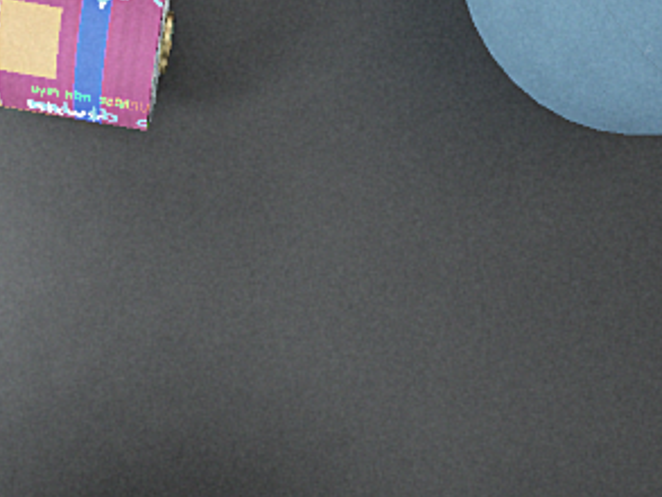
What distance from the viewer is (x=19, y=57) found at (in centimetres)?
12.2

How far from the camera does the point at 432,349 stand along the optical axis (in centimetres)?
16.2

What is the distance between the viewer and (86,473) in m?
0.154

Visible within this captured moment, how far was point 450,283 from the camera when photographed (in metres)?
0.161

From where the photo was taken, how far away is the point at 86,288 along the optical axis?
151 millimetres

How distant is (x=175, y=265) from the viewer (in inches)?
6.01

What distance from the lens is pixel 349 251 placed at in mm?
158

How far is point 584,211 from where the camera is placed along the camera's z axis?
16.4 cm

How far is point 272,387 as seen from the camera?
0.518 ft
